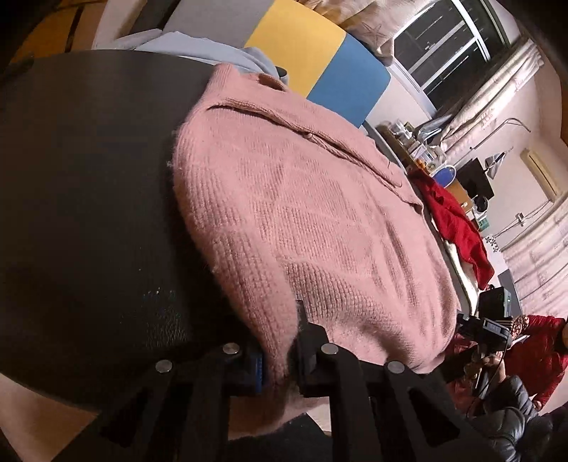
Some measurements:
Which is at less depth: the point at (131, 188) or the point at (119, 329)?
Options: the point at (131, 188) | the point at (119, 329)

the point at (119, 329)

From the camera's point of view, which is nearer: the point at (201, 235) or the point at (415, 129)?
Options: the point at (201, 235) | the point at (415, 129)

the point at (201, 235)

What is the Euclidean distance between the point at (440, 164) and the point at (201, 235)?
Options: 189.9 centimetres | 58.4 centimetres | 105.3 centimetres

189.9 centimetres

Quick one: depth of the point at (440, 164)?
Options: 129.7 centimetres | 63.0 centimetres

129.7 centimetres

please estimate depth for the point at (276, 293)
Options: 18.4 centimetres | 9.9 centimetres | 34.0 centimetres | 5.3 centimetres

9.9 centimetres

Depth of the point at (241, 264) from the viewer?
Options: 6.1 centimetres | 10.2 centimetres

10.2 centimetres

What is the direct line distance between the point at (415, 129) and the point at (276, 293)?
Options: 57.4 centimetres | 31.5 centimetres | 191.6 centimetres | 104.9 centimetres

191.6 centimetres

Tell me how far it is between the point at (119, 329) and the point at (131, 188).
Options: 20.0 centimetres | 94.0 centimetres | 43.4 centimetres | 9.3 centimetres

9.3 centimetres

